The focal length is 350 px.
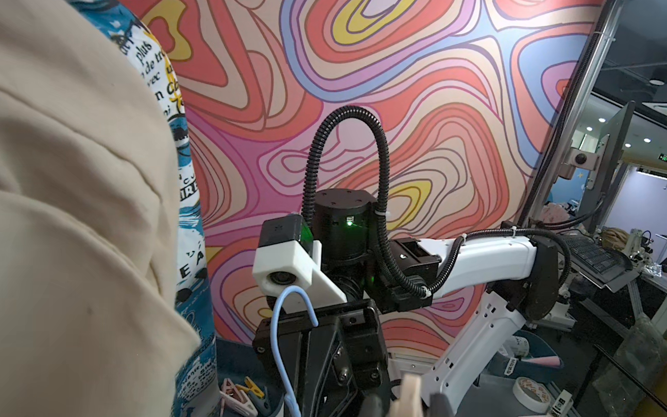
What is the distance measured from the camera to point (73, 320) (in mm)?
119

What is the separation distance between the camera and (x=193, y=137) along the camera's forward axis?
2.317ft

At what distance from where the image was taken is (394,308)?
38.0cm

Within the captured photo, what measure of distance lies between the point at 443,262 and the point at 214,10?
1.828ft

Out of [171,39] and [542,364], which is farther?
[542,364]

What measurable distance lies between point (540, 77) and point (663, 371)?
228.1cm

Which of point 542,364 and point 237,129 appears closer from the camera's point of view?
point 237,129

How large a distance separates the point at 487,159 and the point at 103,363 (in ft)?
2.450

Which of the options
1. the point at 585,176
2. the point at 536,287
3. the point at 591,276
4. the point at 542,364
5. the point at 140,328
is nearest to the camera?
the point at 140,328

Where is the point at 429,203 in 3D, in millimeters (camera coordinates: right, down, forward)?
(217, -10, 744)

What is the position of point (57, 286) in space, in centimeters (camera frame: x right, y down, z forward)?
(-7.8, 2.2, 11.6)

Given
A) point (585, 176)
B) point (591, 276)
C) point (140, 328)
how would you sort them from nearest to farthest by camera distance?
point (140, 328) < point (591, 276) < point (585, 176)

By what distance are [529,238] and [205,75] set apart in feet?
2.010

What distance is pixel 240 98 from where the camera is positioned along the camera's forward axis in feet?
2.250

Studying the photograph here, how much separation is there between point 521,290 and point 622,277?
0.491 metres

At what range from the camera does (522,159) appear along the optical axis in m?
0.726

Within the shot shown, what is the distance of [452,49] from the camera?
26.02 inches

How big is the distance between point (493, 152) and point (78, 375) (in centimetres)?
75.7

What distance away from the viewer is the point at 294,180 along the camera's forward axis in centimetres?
72.5

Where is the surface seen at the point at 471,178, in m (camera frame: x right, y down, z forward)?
(0.310, -0.063, 0.732)

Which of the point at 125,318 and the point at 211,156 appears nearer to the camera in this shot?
the point at 125,318

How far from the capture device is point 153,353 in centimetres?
11.8

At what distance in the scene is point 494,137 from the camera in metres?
0.710
